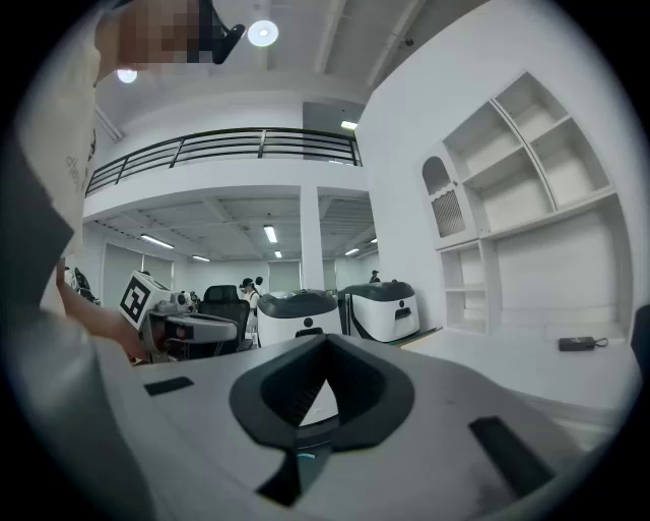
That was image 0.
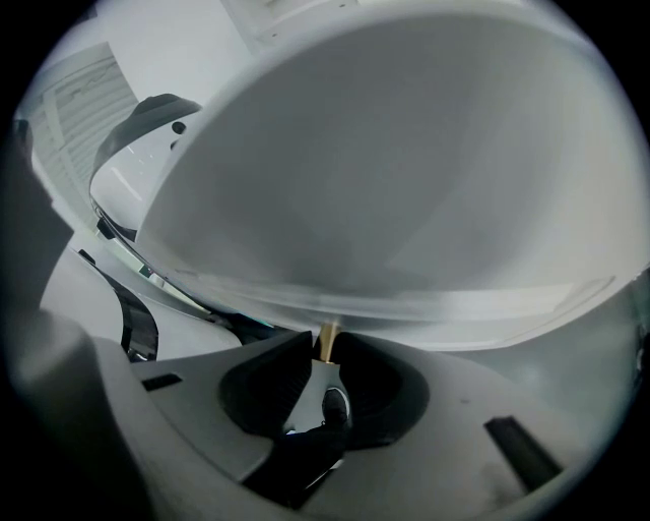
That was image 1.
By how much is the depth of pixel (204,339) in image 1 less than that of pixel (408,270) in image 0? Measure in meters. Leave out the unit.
0.96
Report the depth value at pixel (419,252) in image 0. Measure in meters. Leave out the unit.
1.28
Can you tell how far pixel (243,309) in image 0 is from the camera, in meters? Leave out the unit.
1.23
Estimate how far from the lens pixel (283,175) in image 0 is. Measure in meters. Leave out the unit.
1.84
